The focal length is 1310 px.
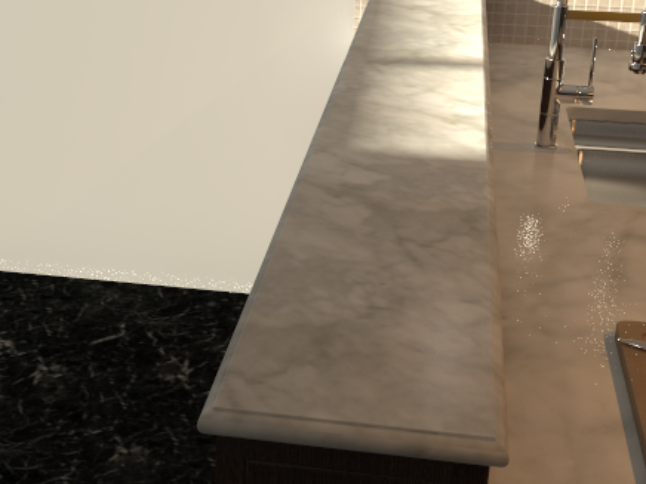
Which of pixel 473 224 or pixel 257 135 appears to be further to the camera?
pixel 257 135

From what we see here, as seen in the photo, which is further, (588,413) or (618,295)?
(618,295)

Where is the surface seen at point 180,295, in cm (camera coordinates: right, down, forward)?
(-49, 18, 443)

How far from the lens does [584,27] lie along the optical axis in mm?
4047

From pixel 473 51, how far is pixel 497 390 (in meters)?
1.74

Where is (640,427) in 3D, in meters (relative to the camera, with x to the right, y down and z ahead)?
(0.41, 0.24, 1.78)

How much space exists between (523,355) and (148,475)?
1577 millimetres

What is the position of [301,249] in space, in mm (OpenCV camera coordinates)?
(-31, 10, 1864)

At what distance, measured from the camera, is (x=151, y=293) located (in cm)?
443

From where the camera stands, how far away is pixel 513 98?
11.3ft

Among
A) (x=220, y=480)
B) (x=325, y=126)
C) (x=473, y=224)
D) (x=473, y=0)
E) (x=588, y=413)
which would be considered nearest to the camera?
(x=220, y=480)

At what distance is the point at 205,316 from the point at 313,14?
103 centimetres

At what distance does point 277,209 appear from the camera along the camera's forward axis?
4.36 m

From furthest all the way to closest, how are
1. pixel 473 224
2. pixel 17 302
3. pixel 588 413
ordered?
pixel 17 302 → pixel 473 224 → pixel 588 413

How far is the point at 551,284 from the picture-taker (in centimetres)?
228

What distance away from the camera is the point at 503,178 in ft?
9.25

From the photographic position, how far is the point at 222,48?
4.18m

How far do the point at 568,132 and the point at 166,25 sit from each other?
1.53 m

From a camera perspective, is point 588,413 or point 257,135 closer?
point 588,413

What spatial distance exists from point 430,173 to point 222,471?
35.7 inches

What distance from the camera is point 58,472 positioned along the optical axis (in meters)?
3.32

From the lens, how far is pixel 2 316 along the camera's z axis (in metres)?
4.19

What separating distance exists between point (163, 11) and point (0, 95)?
0.64m
